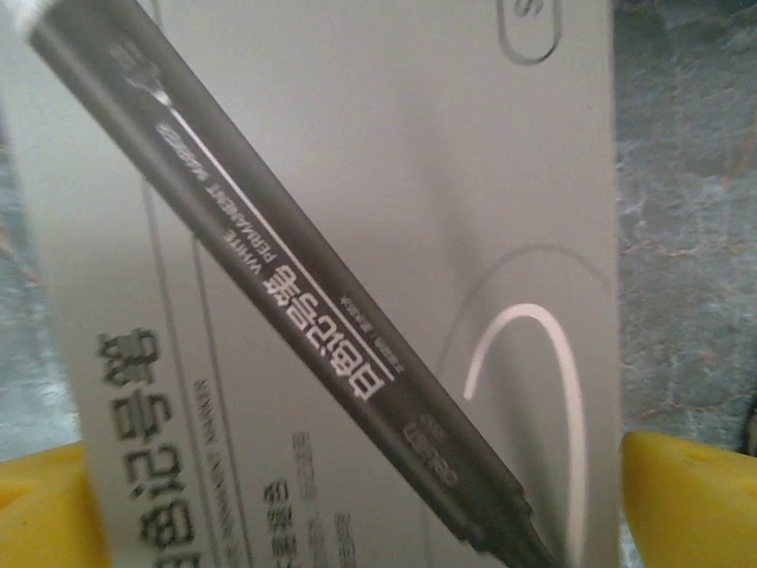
Pointing the TCP at the marker pen near 296,284 means moving it in the image up.
The left/right displacement of the marker pen near 296,284 relative to the tool tip is 1.3 centimetres to the left.
Relative to the camera, the marker pen near 296,284 sits at a depth of 6.5 centimetres.
